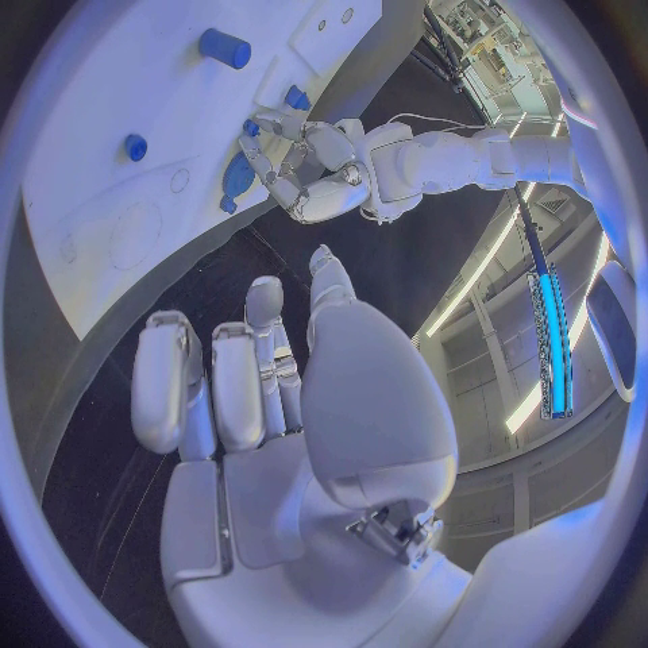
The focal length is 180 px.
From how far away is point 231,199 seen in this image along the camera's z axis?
264 mm

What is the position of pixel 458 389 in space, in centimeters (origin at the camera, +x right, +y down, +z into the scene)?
(224.5, 85.2, 233.8)

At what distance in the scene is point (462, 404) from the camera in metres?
2.191

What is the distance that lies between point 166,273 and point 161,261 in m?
0.026

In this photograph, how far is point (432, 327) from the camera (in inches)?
93.14

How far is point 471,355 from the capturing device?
2277mm

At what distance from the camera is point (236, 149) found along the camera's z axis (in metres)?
0.206

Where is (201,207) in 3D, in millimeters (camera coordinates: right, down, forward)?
(-175, -140, 222)

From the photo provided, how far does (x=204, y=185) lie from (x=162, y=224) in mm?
73

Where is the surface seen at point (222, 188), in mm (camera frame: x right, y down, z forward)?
(-152, -171, 237)

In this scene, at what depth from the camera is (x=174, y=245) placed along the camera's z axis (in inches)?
8.27

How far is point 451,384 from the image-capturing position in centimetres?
244.5

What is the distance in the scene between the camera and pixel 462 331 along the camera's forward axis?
8.420 feet

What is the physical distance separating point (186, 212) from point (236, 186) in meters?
0.092

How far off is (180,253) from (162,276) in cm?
4.0

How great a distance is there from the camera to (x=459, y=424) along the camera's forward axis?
6.924 feet
